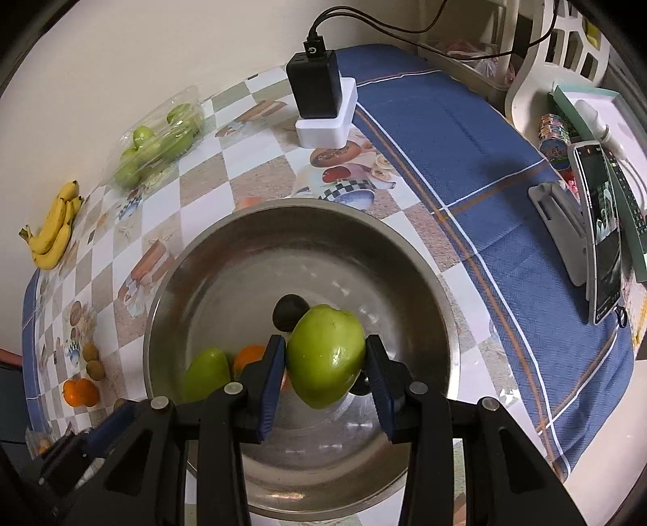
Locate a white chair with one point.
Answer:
[566,48]

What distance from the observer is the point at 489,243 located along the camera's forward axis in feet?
0.573

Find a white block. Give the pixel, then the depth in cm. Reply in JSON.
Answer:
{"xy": [325, 133], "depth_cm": 21.6}

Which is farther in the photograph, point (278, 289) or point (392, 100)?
point (392, 100)

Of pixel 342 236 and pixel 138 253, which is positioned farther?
pixel 138 253

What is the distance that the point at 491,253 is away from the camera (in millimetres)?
172

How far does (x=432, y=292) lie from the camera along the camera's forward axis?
5.59 inches

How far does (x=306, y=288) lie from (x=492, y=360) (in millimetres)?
156

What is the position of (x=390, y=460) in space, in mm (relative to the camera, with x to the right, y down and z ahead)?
(45, 121, 128)

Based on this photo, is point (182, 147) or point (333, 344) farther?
point (182, 147)

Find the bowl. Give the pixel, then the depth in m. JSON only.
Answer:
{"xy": [227, 239], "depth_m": 0.192}

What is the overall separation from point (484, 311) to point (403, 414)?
13.4cm

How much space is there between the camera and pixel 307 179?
0.224 m

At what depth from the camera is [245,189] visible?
0.234 meters

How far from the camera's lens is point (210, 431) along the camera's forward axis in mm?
57

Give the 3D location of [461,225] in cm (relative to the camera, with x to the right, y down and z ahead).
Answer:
(11.9, -4.5, 18.4)

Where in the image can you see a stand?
(563, 232)

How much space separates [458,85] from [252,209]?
1.168 ft

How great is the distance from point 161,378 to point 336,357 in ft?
0.531

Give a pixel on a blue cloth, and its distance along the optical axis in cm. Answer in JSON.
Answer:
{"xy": [485, 170], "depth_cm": 19.6}

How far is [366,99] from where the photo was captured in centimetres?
25.3

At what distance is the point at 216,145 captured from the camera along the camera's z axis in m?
0.270

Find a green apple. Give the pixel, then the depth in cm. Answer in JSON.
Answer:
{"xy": [325, 356], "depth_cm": 10.4}
